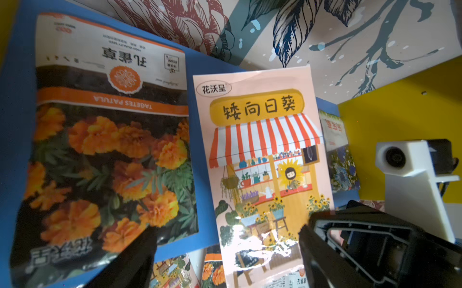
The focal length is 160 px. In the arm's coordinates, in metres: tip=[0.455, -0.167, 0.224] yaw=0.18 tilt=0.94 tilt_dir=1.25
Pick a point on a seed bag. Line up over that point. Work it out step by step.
Seed bag: at (262, 162)
Going straight down, the gripper lands at: (190, 220)
Offset right in the image ~ 0.044 m
Offset up in the image ~ 0.046 m
Image right, in the arm's axes = (cos(yaw), sin(yaw)) = (cos(0.18), sin(0.18)) = (0.984, 0.179)
Image up, in the arm's axes = (-sin(yaw), cos(yaw)) = (-0.179, 0.984)
Move = offset right * image right + offset up * image up = 0.044 * (0.984, 0.179) + 0.046 * (-0.179, 0.984) = (0.035, 0.053) m
Target = tip + move = (0.455, -0.167) + (0.035, 0.053) = (0.490, -0.114) m
Length of the move = sqrt(0.035**2 + 0.053**2) = 0.064 m
Lined up to begin with (within 0.02 m)? 0.064 >= 0.02, so no
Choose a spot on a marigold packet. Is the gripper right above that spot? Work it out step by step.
Marigold packet: at (107, 150)
Going straight down, the gripper lands at: (190, 220)
Offset right in the image ~ -0.069 m
Offset up in the image ~ 0.049 m
Image right, in the arm's axes = (cos(yaw), sin(yaw)) = (cos(0.18), sin(0.18)) = (0.984, 0.179)
Image up, in the arm's axes = (-sin(yaw), cos(yaw)) = (-0.179, 0.984)
Move = offset right * image right + offset up * image up = -0.069 * (0.984, 0.179) + 0.049 * (-0.179, 0.984) = (-0.077, 0.036) m
Target = tip + move = (0.455, -0.167) + (-0.077, 0.036) = (0.378, -0.131) m
Length of the move = sqrt((-0.077)**2 + 0.036**2) = 0.085 m
Lined up (within 0.02 m)? 0.085 >= 0.02, so no
